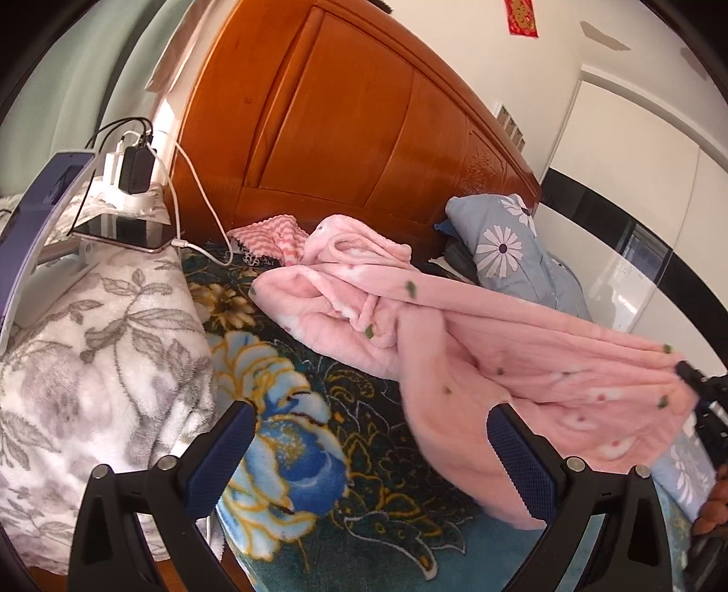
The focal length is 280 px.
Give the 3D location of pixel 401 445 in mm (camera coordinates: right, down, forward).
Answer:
(33, 125, 261)

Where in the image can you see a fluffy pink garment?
(478, 346)

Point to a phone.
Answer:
(123, 230)

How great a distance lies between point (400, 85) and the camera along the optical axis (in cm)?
44.4

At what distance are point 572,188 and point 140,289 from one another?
2156 mm

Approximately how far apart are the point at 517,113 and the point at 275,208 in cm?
131.7

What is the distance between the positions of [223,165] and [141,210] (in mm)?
153

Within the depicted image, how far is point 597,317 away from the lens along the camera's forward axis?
136.8 cm

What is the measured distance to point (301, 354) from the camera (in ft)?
0.999

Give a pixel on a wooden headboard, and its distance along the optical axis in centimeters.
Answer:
[364, 127], 45.8 centimeters

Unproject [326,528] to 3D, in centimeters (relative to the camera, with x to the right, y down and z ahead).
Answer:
(-3.0, 15.1, 16.1)

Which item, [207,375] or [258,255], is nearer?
[207,375]

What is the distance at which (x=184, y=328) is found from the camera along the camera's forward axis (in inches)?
6.32

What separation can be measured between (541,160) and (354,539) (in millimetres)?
2110

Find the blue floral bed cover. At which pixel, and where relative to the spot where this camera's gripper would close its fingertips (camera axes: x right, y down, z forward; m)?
(291, 455), offset (-0.061, 0.074, 0.071)

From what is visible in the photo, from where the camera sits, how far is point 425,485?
0.226 meters

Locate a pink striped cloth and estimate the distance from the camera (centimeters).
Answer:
(268, 237), 42.2 centimeters

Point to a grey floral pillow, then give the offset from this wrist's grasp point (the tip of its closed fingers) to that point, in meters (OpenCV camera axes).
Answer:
[503, 262], offset (0.340, -0.182, 0.504)

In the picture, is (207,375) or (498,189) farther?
(498,189)

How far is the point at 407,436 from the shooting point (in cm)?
27.6

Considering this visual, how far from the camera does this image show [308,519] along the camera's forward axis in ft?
0.531

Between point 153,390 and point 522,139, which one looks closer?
point 153,390

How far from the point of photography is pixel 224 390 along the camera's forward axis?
0.221m
